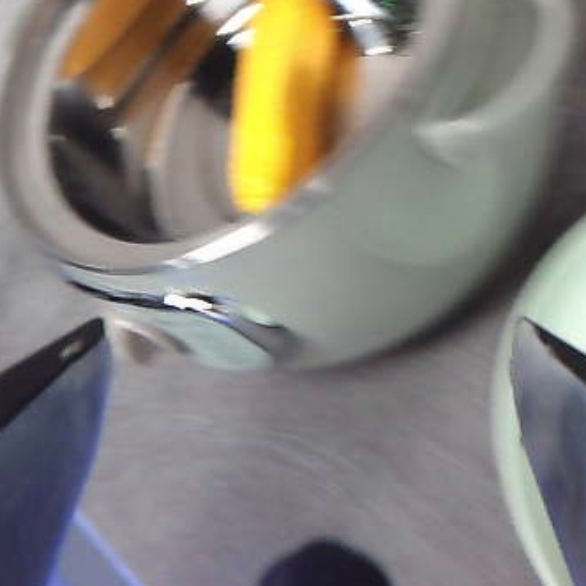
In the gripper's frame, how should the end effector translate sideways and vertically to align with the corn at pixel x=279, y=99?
Left 0.015 meters, down 0.024 meters.
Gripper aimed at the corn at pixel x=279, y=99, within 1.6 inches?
Yes.
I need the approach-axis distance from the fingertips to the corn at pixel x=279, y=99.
Approximately 0.243 meters.
